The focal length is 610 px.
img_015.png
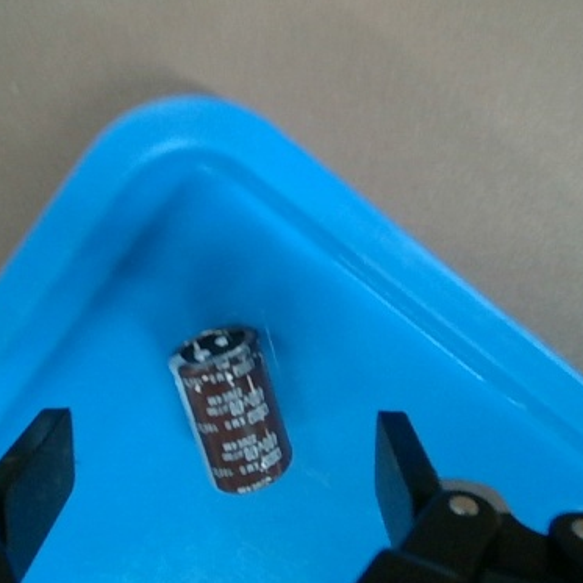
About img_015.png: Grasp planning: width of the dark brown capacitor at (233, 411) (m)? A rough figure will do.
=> 0.03 metres.
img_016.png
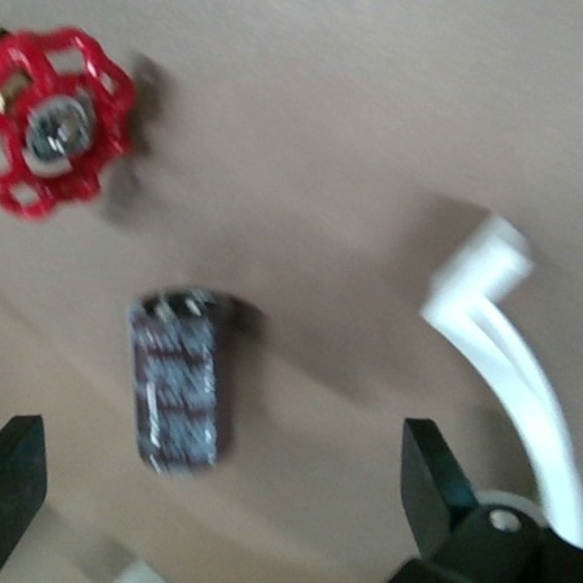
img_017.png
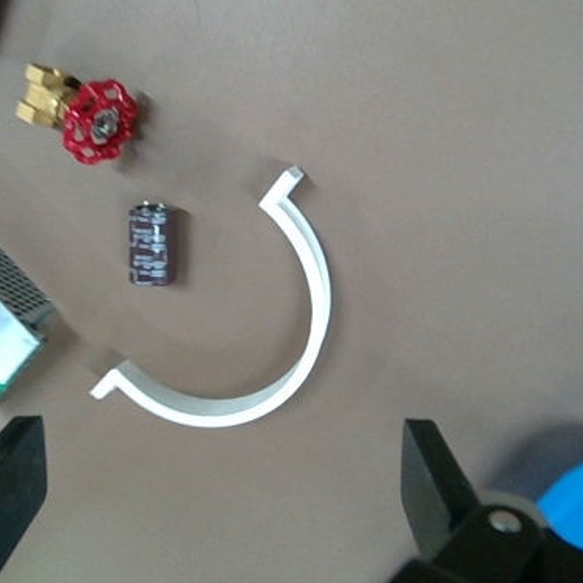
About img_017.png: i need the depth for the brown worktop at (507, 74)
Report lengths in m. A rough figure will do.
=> 0.32 metres.
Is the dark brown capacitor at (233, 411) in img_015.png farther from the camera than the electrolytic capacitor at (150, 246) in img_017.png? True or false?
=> False.
